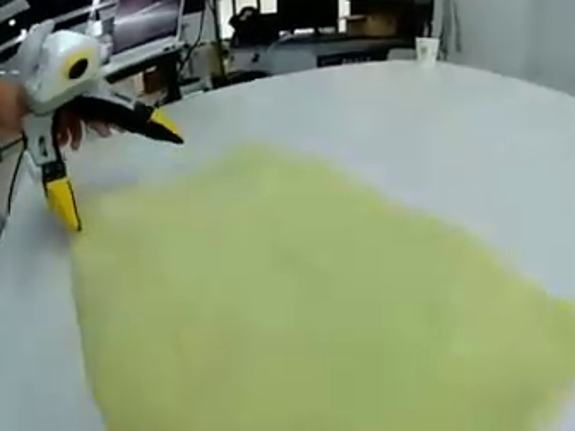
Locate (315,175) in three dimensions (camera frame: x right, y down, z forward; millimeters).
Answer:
(24, -35, 312)

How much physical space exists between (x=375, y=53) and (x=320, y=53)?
435mm

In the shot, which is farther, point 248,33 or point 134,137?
point 248,33

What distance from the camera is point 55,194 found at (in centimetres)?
28.1

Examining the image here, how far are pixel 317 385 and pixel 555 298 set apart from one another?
5.47 inches

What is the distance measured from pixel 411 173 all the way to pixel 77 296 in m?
0.280

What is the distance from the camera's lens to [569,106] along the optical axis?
23.57 inches

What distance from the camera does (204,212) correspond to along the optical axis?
281 mm

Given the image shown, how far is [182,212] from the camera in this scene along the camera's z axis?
11.31 inches

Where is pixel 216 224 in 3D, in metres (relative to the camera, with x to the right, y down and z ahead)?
(-0.052, 0.006, 0.262)

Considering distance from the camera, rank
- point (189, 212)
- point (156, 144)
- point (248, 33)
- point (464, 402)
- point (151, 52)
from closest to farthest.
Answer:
point (464, 402), point (189, 212), point (156, 144), point (151, 52), point (248, 33)

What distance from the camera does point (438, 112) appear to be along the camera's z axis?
482 millimetres

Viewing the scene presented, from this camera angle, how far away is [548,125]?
44.2 centimetres

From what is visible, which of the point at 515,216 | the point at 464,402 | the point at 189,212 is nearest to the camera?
the point at 464,402

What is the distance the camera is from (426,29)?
2.401m

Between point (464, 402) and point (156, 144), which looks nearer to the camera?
point (464, 402)

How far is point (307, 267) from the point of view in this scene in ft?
0.672

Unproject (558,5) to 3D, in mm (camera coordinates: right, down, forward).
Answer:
(1795, -1681, 1748)

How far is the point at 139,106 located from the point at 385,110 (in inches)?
12.93

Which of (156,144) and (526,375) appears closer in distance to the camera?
(526,375)

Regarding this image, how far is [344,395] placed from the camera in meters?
0.130

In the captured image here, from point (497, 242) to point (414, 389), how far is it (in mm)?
127

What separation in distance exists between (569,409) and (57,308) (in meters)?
0.299
